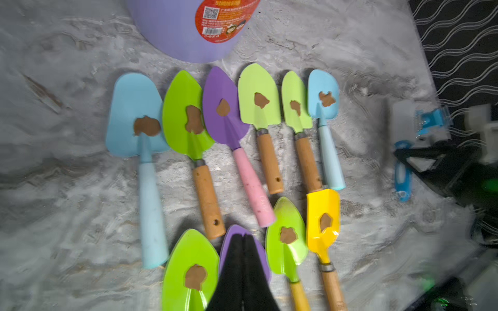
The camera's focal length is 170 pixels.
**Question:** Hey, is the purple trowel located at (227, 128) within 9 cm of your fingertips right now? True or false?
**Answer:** False.

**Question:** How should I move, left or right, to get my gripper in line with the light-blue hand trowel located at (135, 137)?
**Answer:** I'm going with left.

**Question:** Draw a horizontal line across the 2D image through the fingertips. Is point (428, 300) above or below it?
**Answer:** Point (428, 300) appears below the fingertips in the 2D image.

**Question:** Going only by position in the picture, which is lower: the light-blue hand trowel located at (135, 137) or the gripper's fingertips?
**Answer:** In the picture, the gripper's fingertips appear lower than the light-blue hand trowel located at (135, 137).

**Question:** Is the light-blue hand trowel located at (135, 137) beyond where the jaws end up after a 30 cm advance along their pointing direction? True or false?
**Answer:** False.

